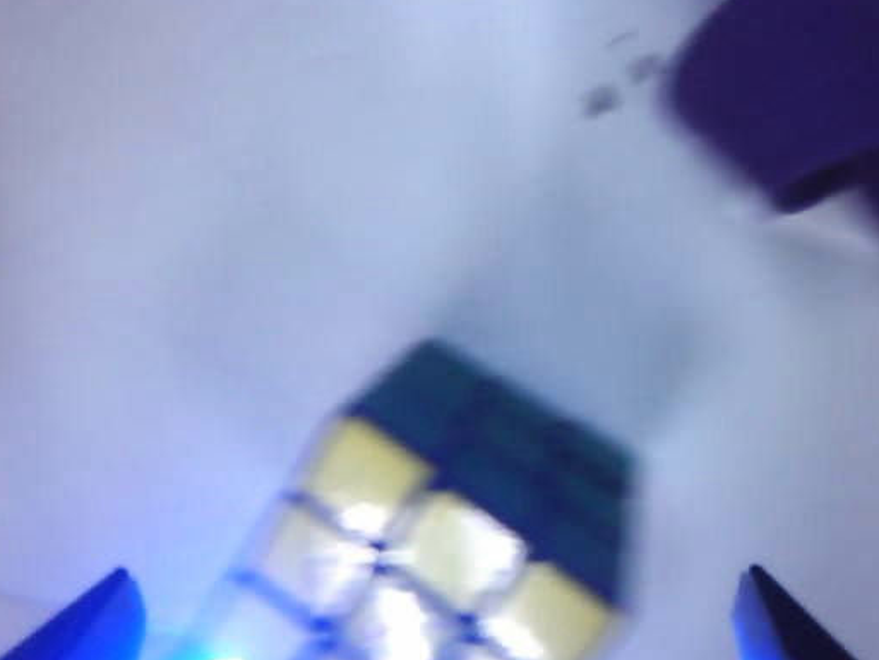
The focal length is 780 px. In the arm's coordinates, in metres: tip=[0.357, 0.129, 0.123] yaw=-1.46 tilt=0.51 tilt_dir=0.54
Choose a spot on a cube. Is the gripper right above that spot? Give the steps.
Cube: pixel (418, 556)
Going straight down, the gripper lands at: (566, 400)
Offset right in the image ≈ -0.016 m
Offset up in the image ≈ -0.015 m
Image right, in the arm's axes = (cos(yaw), sin(yaw)) = (cos(-1.46), sin(-1.46)) = (0.111, -0.994)
Image up, in the arm's axes = (-sin(yaw), cos(yaw)) = (0.994, 0.111)
Move = offset right * image right + offset up * image up = -0.016 * (0.111, -0.994) + (-0.015) * (0.994, 0.111) = (-0.017, 0.014) m
New position = tip + move = (0.357, 0.129) + (-0.017, 0.014) = (0.340, 0.143) m
Length of the move = sqrt((-0.017)^2 + 0.014^2) = 0.022 m
Lined up (within 0.02 m)? 0.022 >= 0.02, so no
